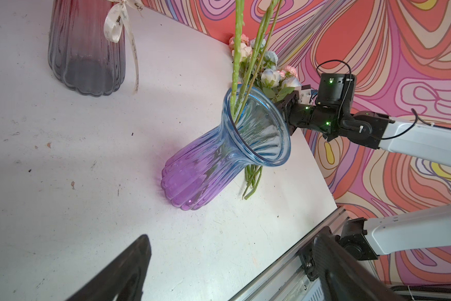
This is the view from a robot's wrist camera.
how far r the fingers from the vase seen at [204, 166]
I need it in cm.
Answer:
15.0 cm
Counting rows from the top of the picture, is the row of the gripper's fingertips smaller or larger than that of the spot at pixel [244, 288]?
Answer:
smaller
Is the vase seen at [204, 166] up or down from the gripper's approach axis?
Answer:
down
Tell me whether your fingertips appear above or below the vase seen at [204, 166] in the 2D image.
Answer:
below
